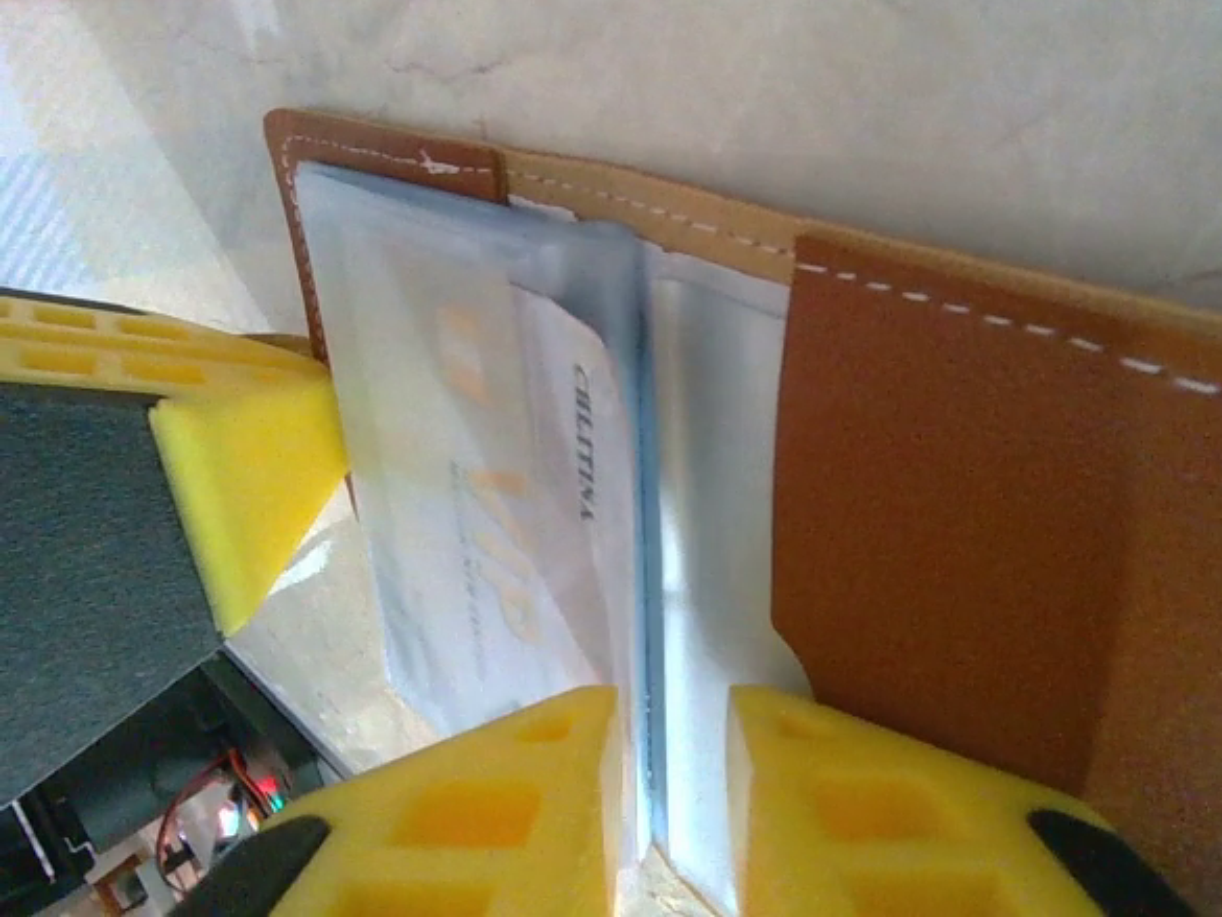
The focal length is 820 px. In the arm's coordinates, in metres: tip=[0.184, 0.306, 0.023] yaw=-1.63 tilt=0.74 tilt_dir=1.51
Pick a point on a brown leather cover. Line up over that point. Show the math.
Brown leather cover: at (1055, 489)
Where the gripper would land: (726, 680)
Error right in the picture ≈ 0.031 m
Error up in the picture ≈ 0.040 m
Picture right, in the arm's axes = (cos(yaw), sin(yaw)) = (cos(-1.63), sin(-1.63)) = (-0.059, -0.998)
Picture up, in the arm's axes = (-sin(yaw), cos(yaw)) = (0.998, -0.059)
Move = error right × picture right + error up × picture up = 0.031 × (-0.059, -0.998) + 0.040 × (0.998, -0.059) = (0.038, -0.033) m
Goal = tip + move = (0.184, 0.306) + (0.038, -0.033) = (0.222, 0.273) m
Distance to move = √(0.038² + (-0.033)²) = 0.050 m
Lined up before the move (within 0.02 m)? 0.050 ≥ 0.02, so no
